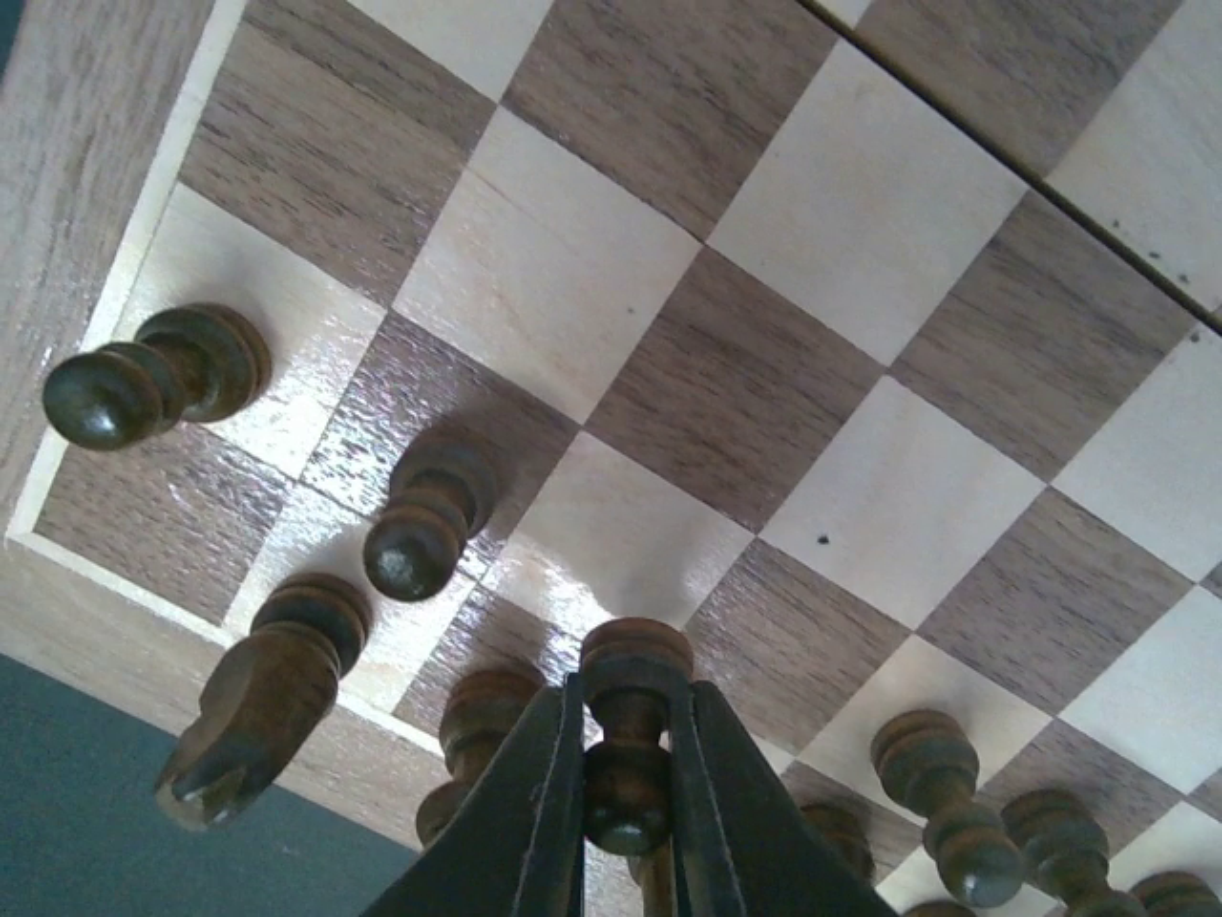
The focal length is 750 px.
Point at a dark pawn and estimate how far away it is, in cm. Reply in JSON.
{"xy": [197, 362], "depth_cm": 9.1}
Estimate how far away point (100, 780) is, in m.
0.159
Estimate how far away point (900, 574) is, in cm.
11.2
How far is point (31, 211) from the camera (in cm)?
9.6
